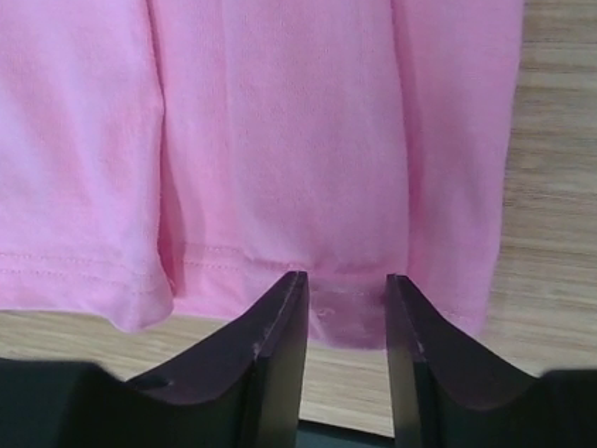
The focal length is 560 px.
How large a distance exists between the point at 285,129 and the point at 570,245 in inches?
3.43

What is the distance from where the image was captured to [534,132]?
0.465ft

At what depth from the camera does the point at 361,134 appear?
0.149 metres

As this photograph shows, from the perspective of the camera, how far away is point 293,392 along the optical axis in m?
0.116

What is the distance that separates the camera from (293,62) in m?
0.150

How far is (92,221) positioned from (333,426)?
0.113 m

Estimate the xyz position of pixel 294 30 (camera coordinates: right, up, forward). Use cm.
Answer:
(-0.1, 5.1, 14.8)

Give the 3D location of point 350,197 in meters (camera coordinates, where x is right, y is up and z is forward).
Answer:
(0.015, 0.007, 0.154)

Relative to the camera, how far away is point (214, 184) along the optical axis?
0.179m

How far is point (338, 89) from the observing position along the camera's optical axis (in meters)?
0.148

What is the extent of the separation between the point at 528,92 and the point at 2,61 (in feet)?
0.536

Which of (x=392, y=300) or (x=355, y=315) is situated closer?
(x=392, y=300)

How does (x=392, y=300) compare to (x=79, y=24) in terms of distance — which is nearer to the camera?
(x=392, y=300)

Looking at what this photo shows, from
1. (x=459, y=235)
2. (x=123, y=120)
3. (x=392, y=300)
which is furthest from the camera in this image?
(x=123, y=120)

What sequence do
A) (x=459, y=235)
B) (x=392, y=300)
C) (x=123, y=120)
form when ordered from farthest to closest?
(x=123, y=120)
(x=459, y=235)
(x=392, y=300)

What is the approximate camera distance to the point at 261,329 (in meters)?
0.104

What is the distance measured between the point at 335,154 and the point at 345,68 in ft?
0.076

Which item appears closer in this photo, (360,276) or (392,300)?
(392,300)

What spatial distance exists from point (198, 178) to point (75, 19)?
6.0cm

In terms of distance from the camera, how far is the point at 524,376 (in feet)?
0.262

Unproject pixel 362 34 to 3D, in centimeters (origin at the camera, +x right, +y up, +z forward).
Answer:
(1.7, 4.9, 14.2)

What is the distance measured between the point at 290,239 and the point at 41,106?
9.4 cm

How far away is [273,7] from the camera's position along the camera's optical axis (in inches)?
5.82
